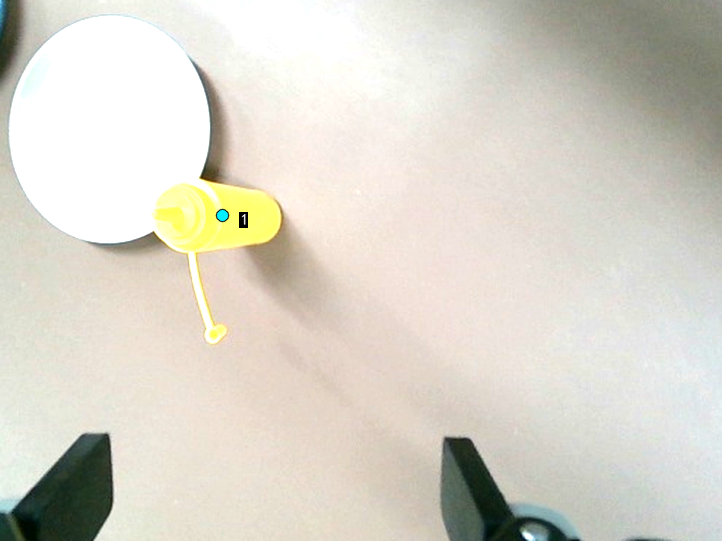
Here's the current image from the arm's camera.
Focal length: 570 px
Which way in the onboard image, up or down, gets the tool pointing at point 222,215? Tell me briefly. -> Should be up.
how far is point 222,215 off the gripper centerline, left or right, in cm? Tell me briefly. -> 5.0 cm to the left or so.
